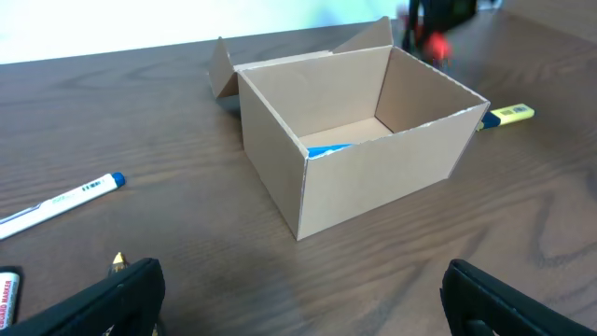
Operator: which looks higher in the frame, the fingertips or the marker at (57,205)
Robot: The marker at (57,205) is higher in the frame.
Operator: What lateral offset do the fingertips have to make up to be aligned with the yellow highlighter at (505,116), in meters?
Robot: Roughly 0.282 meters to the right.
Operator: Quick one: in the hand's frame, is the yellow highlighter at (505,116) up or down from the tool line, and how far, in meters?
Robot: Go 0.045 meters down.
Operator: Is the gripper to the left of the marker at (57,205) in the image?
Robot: Nope.
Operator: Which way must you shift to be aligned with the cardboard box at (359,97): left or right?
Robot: Right, judging by the image.
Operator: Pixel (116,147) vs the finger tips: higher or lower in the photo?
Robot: Pixel (116,147) is higher in the photo.
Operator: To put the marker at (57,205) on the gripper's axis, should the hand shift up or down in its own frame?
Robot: Move the gripper down.
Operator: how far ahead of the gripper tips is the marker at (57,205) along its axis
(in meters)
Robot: Estimated 0.152 meters.
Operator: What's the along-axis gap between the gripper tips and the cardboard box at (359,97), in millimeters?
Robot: 314 millimeters.
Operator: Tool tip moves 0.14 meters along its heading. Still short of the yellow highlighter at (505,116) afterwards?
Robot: Yep.
